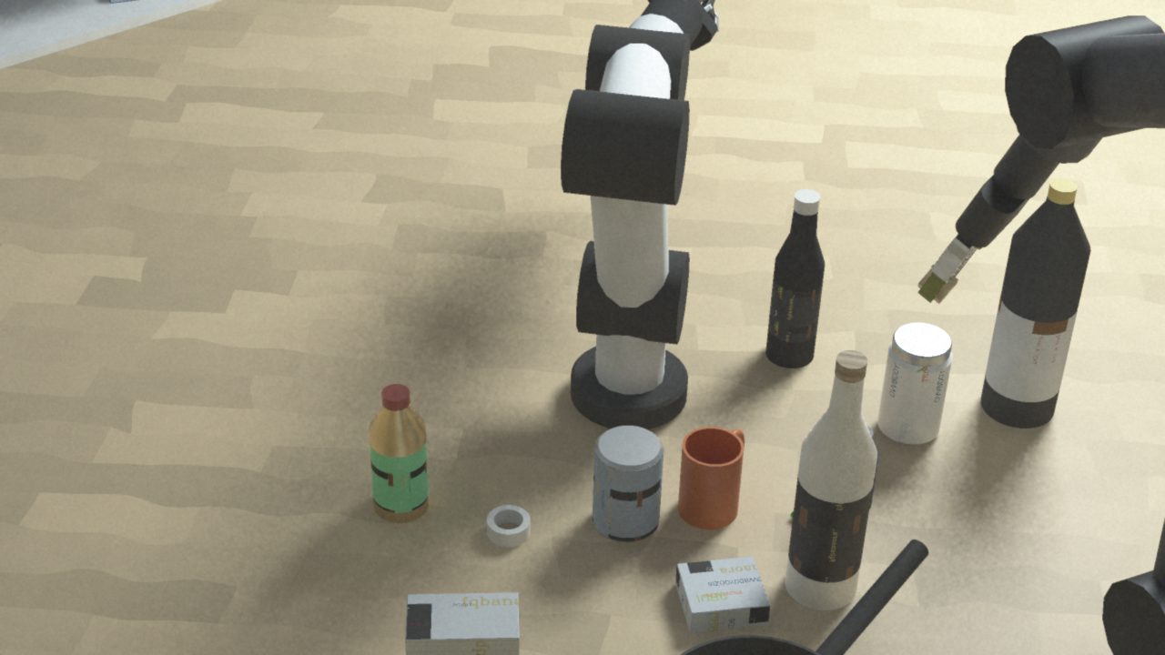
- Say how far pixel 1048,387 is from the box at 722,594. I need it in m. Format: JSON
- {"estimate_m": 0.51}
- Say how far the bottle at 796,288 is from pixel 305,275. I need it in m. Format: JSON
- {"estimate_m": 0.65}
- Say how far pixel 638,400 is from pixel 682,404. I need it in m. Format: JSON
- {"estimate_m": 0.06}
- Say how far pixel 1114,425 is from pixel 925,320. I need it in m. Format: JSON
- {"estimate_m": 0.28}
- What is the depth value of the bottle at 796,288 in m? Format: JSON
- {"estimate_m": 2.16}
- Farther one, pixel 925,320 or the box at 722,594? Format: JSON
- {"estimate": "pixel 925,320"}
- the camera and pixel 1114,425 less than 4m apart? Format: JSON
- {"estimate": true}
